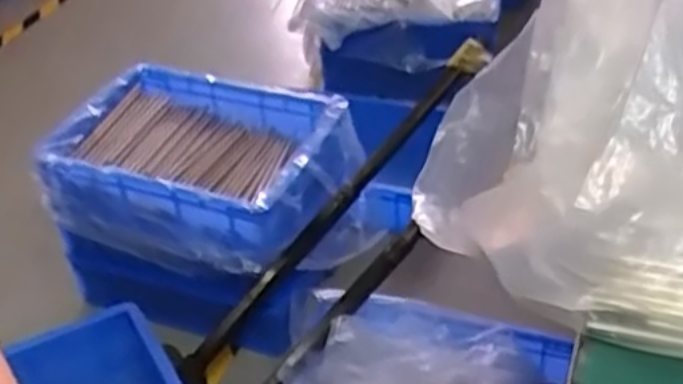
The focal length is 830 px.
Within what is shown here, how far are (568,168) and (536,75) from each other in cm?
8.1

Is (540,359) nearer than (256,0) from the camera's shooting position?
Yes

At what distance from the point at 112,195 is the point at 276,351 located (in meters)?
0.35

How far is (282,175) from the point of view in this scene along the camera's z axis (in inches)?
47.34

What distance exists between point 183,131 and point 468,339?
587 millimetres

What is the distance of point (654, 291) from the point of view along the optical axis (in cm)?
38.5

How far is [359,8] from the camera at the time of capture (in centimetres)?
174.6

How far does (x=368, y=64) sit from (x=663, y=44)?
1.47m

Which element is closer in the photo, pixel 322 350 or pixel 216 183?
pixel 322 350

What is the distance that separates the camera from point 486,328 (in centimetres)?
122.8

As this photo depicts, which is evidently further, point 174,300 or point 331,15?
point 331,15

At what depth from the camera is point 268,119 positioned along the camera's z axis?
4.517ft

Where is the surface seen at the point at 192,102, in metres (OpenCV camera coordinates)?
(-0.249, -0.151, 1.402)

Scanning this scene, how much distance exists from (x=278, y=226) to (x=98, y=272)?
1.180ft

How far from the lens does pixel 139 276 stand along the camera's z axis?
1.33 metres

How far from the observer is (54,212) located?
4.167ft

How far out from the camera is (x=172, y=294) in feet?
4.37

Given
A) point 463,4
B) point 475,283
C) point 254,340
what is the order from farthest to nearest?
point 463,4 > point 475,283 > point 254,340

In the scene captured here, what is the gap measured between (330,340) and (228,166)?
402 millimetres

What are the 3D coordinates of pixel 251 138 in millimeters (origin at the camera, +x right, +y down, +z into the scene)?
(-145, -87, 1349)

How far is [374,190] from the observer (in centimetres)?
148.9

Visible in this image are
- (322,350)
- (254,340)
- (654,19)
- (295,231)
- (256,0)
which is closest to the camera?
(654,19)

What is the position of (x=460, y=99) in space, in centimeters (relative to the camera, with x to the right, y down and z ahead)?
(7.5, -5.8, 51.8)
